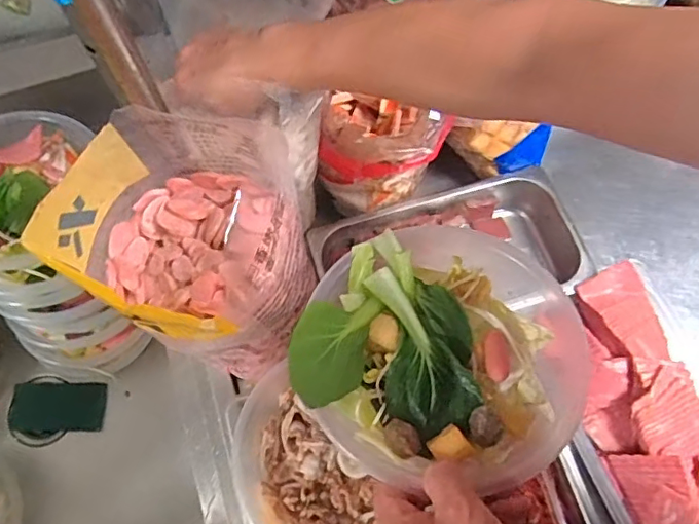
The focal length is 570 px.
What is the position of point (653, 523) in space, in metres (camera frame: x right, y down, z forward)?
(0.312, 0.270, 0.613)

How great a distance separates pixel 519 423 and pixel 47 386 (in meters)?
0.786

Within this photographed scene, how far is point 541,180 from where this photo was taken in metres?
0.764

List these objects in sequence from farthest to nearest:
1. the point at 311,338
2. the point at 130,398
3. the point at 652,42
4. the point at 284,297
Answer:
the point at 130,398, the point at 284,297, the point at 311,338, the point at 652,42

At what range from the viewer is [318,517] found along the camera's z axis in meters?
0.589

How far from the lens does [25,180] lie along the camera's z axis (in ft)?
2.276

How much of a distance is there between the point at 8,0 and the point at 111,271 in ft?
1.129

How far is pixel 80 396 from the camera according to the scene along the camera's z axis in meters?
0.928

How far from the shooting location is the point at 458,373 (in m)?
0.479

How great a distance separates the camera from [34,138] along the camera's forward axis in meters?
0.705

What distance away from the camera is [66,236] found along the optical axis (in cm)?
48.0

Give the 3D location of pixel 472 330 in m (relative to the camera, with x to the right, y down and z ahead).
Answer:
(0.106, 0.060, 0.508)

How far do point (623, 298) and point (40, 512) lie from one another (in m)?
0.884

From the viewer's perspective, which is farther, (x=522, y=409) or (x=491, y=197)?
(x=491, y=197)

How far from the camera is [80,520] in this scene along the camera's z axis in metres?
0.873

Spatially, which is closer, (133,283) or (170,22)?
(133,283)

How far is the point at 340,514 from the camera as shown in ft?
1.950

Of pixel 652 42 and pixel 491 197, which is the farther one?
pixel 491 197

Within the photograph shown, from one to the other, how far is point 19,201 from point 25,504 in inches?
19.21

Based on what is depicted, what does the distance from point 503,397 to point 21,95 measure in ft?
2.175

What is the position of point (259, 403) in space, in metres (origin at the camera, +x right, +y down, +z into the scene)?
(-0.099, 0.155, 0.627)

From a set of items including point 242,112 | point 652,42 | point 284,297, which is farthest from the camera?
point 242,112

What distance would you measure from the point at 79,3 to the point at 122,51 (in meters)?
0.059
